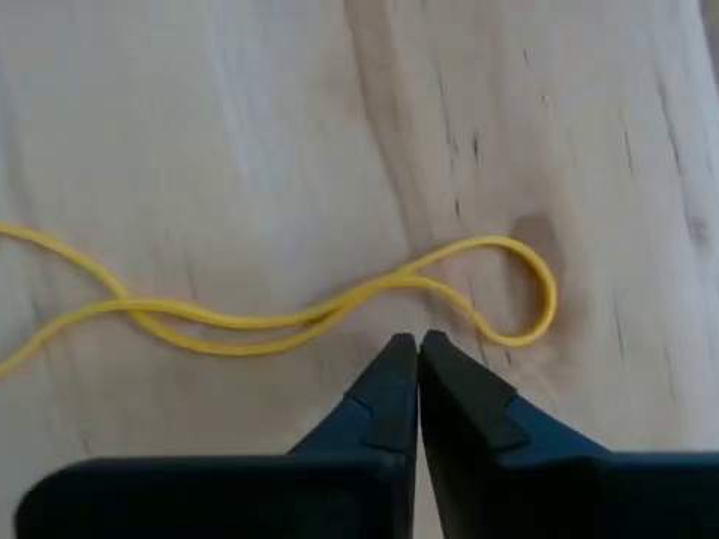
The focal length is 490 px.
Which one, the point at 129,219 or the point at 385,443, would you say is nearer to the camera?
the point at 385,443

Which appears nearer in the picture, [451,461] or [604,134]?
[451,461]

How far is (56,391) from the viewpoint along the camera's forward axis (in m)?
0.108

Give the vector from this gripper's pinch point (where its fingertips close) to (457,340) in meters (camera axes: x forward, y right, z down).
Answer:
(0.011, 0.010, -0.001)

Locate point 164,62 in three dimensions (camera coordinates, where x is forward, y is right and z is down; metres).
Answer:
(0.112, -0.045, -0.047)

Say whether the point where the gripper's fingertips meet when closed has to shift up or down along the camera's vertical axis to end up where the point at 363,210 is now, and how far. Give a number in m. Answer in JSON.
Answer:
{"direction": "up", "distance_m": 0.033}

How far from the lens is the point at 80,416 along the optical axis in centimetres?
10.8

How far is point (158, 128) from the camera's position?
0.366 ft

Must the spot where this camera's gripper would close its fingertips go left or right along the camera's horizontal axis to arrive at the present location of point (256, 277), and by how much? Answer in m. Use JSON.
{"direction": "left", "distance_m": 0.038}

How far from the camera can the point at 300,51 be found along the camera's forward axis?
11.6cm

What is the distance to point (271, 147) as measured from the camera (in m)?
0.115

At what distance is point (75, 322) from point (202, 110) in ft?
0.182

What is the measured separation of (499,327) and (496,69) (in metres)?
0.065

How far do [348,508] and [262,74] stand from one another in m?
0.104

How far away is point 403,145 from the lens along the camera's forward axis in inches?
4.68

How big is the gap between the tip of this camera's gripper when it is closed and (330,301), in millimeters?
25

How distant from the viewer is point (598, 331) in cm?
12.4

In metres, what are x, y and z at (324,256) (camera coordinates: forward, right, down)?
(0.116, -0.008, -0.003)

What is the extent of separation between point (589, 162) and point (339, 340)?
80 millimetres

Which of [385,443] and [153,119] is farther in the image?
[153,119]

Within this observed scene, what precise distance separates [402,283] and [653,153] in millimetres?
78

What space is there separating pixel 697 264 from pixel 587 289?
0.110 ft

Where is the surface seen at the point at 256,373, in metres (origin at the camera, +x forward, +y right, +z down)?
(0.113, -0.024, 0.024)

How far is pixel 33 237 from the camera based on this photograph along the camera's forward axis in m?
0.107

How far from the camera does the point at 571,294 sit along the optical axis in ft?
0.406
